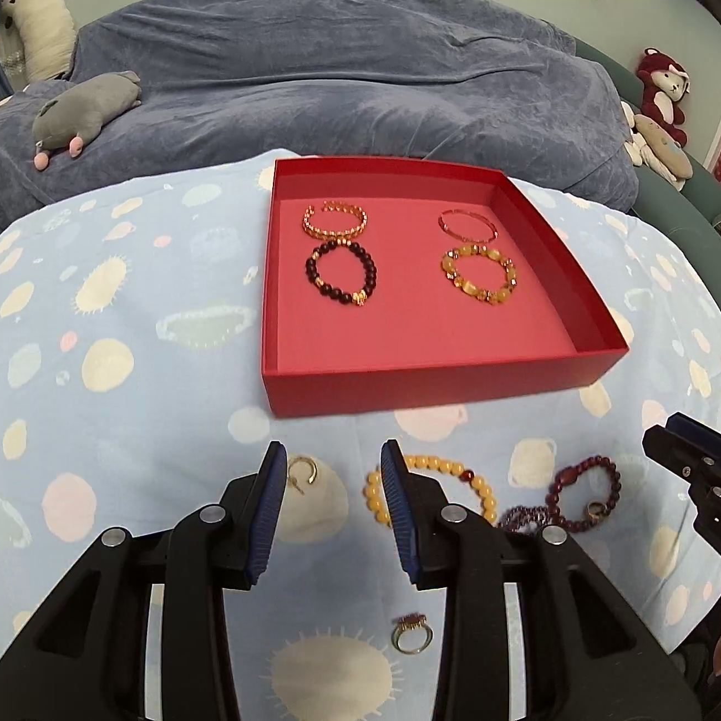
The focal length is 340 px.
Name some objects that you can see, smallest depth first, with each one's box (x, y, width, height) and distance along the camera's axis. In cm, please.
1. gold ring: [391, 613, 42, 42]; 13.3 cm
2. gold ring: [586, 500, 21, 23]; 15.9 cm
3. gold bracelet: [363, 455, 134, 71]; 17.2 cm
4. red box: [261, 157, 367, 260]; 22.7 cm
5. black bead bracelet: [306, 238, 71, 68]; 23.9 cm
6. gold bracelet: [440, 244, 77, 59]; 26.5 cm
7. gold bracelet: [302, 201, 65, 40]; 27.7 cm

